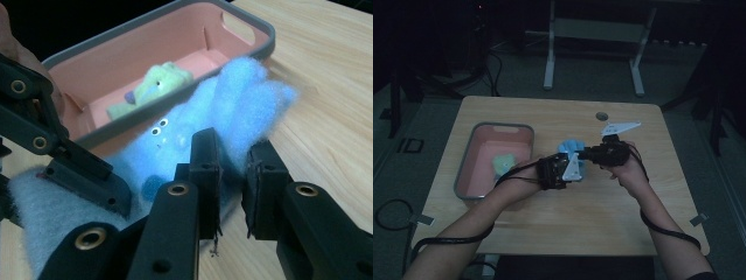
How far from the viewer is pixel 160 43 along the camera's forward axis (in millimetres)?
395

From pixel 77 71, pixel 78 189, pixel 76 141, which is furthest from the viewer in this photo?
pixel 77 71

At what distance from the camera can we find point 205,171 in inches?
2.93

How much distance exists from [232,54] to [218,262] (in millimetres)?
283

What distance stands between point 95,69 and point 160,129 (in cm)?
26.4

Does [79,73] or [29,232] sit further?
[79,73]

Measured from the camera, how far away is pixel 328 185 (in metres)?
0.234

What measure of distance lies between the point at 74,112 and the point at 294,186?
1.224ft

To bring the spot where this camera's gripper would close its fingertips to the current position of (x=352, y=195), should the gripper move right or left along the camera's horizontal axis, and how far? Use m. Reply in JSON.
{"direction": "right", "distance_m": 0.136}

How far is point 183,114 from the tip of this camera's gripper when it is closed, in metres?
0.055

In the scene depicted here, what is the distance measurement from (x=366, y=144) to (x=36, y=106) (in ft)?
0.939

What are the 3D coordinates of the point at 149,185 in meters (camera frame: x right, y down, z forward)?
(-0.018, 0.023, 0.129)

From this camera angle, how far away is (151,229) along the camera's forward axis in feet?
0.183

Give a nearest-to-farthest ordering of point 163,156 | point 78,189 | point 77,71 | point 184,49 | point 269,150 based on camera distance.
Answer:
point 269,150, point 78,189, point 163,156, point 77,71, point 184,49

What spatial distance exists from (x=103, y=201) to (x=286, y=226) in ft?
0.217

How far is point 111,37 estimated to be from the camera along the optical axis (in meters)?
0.363

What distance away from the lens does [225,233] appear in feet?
0.759

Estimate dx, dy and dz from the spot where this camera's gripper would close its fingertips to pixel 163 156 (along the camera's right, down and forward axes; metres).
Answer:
(-0.028, 0.003, 0.032)

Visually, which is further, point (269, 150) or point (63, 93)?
point (63, 93)

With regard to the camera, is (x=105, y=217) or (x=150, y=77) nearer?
(x=105, y=217)

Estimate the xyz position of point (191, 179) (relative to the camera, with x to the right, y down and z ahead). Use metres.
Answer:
(0.002, 0.012, 0.075)

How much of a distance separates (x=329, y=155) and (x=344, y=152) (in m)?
0.016

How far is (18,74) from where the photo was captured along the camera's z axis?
9.6cm

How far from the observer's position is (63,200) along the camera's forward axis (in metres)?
0.107

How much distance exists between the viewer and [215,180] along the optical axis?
7.5 cm

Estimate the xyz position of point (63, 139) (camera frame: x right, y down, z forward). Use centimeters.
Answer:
(-5.3, 0.0, 11.3)

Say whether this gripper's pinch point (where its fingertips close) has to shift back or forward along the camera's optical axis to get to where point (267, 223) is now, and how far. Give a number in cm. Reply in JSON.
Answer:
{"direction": "back", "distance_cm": 3.3}
